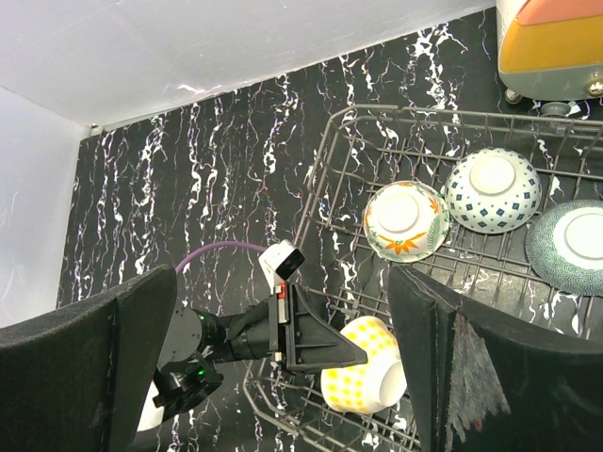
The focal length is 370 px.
Q: How far in front of the end effector tip, along its axis, is the blue-dotted bowl at [493, 192]?
A: 23.1 cm
Q: How far must I translate sideways so my jaws align with the blue-dotted bowl at [493, 192]?
A: Right 24.2 cm
